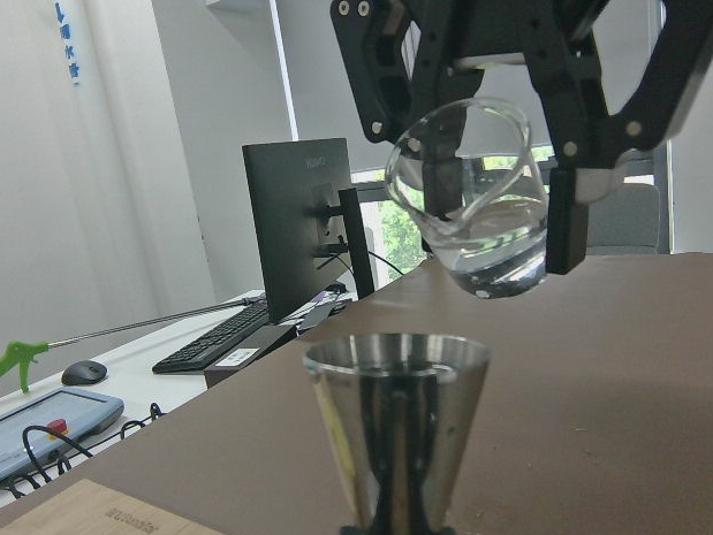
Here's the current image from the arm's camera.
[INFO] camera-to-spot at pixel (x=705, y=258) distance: 3 feet
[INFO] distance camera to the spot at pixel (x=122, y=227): 8 feet
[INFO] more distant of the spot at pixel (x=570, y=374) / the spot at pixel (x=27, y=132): the spot at pixel (x=27, y=132)
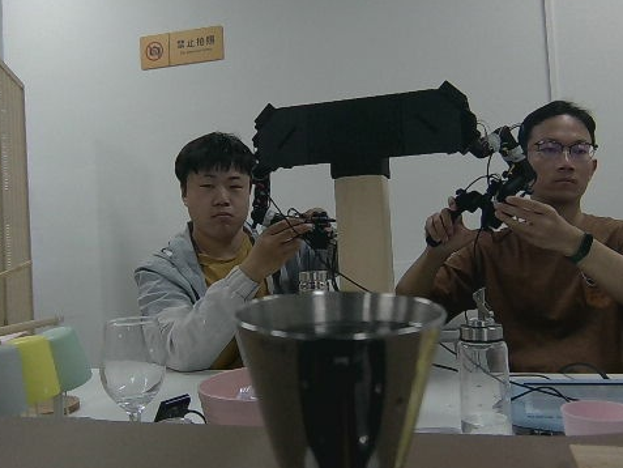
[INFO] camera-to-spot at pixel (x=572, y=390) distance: 3 feet
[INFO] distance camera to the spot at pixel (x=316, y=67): 8 feet
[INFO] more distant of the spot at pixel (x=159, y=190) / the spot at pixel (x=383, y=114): the spot at pixel (x=159, y=190)
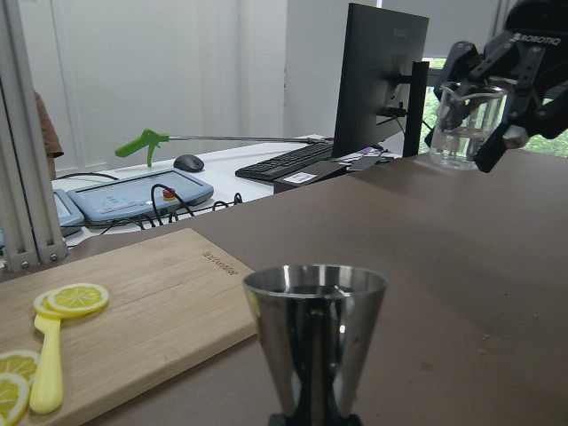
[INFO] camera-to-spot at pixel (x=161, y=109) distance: 9 feet
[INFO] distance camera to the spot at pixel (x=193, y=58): 9 feet
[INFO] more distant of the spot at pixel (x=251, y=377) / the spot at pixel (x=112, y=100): the spot at pixel (x=112, y=100)
